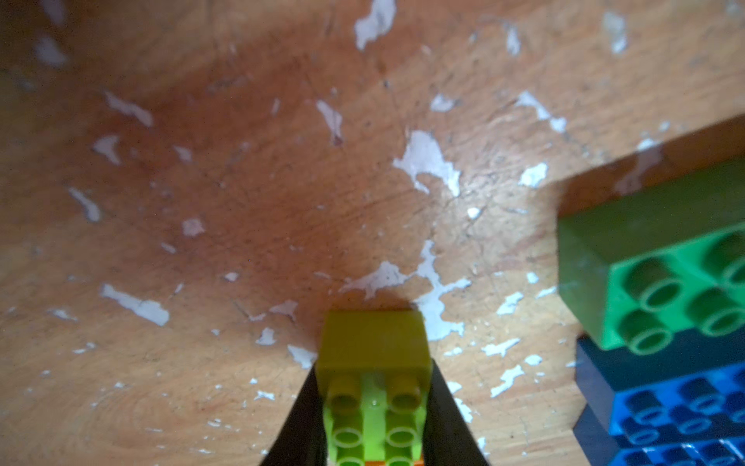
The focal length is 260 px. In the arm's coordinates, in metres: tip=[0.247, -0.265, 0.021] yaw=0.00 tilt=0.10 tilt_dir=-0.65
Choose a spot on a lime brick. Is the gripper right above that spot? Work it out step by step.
Lime brick: at (373, 347)
Spot straight below the gripper: (376, 373)
Offset right in the picture ~ -0.001 m
Offset up in the picture ~ 0.026 m
Picture right, in the arm's axes = (cos(yaw), sin(yaw)) = (cos(0.00), sin(0.00)) = (1.000, 0.000)
Picture up, in the arm's axes = (-sin(yaw), cos(yaw)) = (0.000, 1.000)
Move = offset right * picture right + offset up * picture up = -0.001 * (1.000, 0.000) + 0.026 * (0.000, 1.000) = (-0.001, 0.026) m
Goal = tip + move = (0.247, -0.265) + (-0.001, 0.026) = (0.246, -0.239) m
Distance to move = sqrt((-0.001)**2 + 0.026**2) = 0.026 m
Lined up (within 0.02 m)? 0.026 >= 0.02, so no
